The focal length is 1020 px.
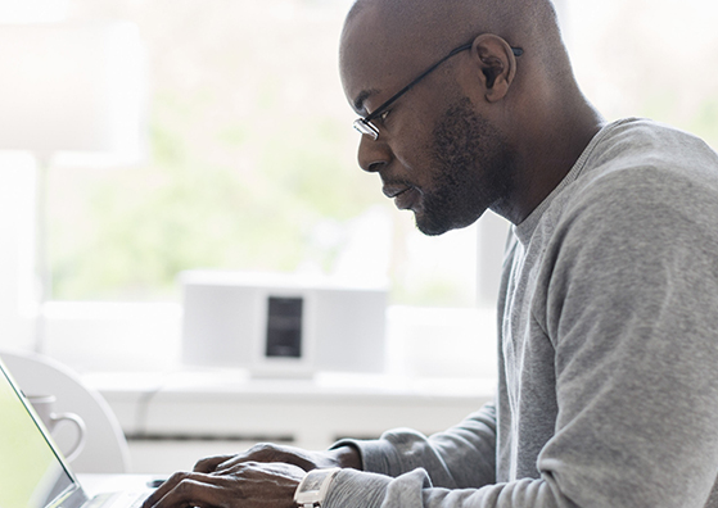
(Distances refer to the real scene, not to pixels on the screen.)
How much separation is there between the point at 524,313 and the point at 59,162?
1.28 m

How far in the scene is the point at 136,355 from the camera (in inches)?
95.6

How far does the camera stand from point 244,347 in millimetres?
2142

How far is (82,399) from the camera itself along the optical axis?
5.41ft

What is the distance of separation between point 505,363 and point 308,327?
37.7 inches

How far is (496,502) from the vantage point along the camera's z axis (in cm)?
88

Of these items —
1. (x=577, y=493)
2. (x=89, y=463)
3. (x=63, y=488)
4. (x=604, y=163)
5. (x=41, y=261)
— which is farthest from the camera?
(x=41, y=261)

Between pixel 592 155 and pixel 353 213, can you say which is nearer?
pixel 592 155

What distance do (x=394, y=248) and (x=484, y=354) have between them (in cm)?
34

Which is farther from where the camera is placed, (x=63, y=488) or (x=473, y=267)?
(x=473, y=267)

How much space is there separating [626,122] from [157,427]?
132 cm

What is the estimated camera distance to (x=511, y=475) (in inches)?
43.2

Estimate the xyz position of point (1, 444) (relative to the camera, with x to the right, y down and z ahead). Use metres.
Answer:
(-0.39, 0.21, 1.12)

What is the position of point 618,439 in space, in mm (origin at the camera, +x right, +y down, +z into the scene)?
(205, 147, 804)

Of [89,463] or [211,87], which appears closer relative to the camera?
[89,463]

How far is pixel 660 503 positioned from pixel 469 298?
1.74 m

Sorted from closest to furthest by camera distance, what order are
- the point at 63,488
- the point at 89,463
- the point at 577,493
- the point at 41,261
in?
the point at 577,493 → the point at 63,488 → the point at 89,463 → the point at 41,261

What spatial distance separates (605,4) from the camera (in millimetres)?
2508

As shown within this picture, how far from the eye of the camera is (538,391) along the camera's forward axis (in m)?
1.02

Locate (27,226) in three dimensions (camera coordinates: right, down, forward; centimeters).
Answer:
(-79, -7, 244)

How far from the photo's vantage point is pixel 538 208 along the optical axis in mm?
1162

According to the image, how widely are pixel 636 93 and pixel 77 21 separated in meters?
1.34

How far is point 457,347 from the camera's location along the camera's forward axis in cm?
245
